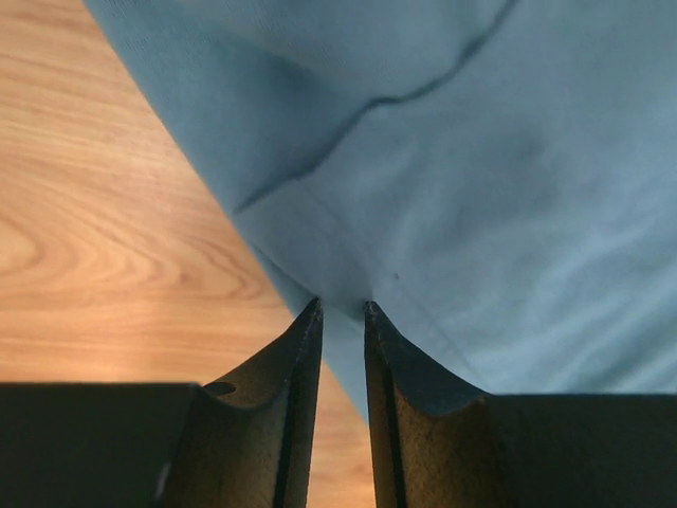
1. Along the direction of approach, how far does the fabric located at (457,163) lie ahead of the tips?
~0.029 metres
2. how far sideways is the fabric from the tool tip
0.037 metres to the right
